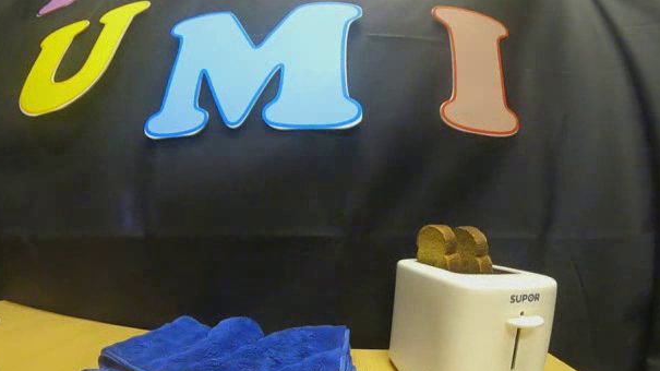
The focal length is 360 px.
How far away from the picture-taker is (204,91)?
53.9cm

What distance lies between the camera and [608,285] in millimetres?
411

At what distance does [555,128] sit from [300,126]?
45.9 centimetres

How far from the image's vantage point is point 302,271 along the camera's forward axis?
1.645ft

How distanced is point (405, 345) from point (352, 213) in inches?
9.03

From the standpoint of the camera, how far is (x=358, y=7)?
23.28 inches

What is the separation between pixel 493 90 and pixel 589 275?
1.310 ft

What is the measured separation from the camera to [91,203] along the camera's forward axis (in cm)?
51.7

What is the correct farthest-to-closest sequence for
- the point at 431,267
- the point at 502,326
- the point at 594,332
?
the point at 594,332 > the point at 431,267 > the point at 502,326

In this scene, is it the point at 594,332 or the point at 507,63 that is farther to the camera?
the point at 507,63

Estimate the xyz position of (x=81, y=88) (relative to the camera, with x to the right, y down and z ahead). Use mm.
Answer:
(-461, -243, 511)

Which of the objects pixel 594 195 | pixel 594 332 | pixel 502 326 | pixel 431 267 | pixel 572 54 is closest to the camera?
pixel 502 326

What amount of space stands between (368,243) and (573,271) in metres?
0.361

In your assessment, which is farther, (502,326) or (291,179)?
(291,179)

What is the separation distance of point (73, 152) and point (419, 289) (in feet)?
2.123

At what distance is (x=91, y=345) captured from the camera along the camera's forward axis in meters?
0.391

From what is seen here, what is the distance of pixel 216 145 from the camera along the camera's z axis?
52.3 centimetres

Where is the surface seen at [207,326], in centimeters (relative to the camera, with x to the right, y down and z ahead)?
(-19.0, 23.5, 46.2)

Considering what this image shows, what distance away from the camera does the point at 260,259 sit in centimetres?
50.3

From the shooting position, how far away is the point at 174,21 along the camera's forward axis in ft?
1.923

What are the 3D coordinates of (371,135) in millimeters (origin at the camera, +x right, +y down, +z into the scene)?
(63, -89, 530)

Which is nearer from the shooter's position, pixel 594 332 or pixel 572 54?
pixel 594 332

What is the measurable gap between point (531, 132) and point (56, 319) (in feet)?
3.231
